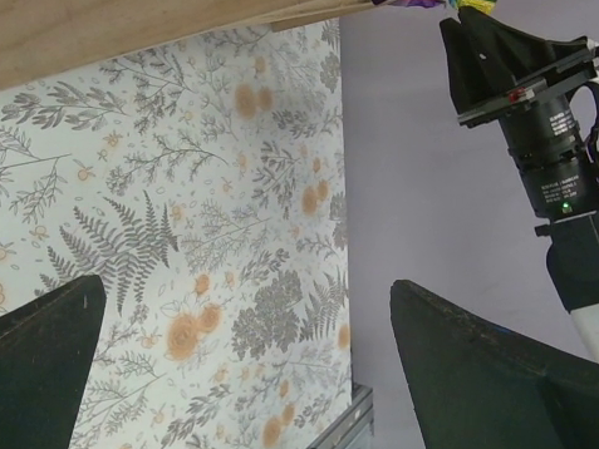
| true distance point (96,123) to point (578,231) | 41 centimetres |
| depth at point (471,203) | 74 centimetres |
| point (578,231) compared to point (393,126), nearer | Point (578,231) |
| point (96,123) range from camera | 38 centimetres |
